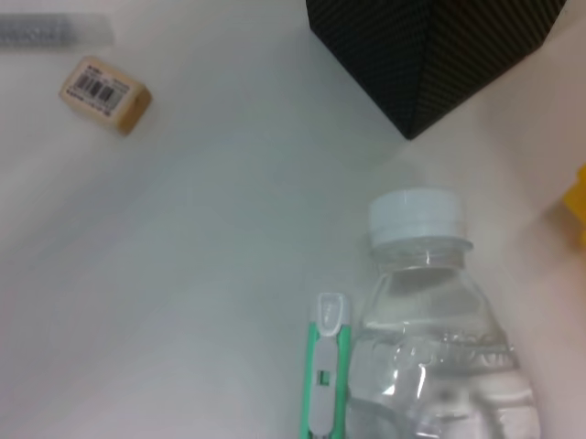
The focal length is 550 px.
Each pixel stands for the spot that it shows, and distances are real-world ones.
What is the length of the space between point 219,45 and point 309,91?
4.8 centimetres

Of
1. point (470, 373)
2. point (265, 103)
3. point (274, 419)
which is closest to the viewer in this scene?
point (470, 373)

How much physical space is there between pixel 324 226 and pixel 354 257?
18 mm

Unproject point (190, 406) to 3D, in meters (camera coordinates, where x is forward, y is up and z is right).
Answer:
(0.212, -0.071, -0.041)

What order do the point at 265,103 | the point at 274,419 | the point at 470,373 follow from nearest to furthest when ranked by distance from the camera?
the point at 470,373, the point at 274,419, the point at 265,103

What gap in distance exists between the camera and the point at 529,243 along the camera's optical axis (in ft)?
0.702

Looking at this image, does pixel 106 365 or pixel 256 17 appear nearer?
pixel 106 365

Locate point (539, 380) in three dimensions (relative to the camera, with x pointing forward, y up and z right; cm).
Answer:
(20.1, -5.8, 8.6)

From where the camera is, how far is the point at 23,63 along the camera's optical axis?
0.259m

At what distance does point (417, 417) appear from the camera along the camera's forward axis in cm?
17.9

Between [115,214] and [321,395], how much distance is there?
0.113 metres

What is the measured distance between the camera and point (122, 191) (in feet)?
0.780

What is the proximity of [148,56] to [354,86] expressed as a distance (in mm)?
95

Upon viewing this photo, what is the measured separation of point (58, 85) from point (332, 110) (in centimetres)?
12.6

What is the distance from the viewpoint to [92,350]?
0.221 m

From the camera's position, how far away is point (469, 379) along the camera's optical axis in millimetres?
181

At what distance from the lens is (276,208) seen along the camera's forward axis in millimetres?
228

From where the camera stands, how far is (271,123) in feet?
0.782

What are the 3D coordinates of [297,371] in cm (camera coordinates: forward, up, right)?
(21.1, -5.7, -0.1)

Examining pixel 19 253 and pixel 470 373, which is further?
pixel 19 253

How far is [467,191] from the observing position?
0.222 metres

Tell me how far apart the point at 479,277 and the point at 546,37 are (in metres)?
0.104
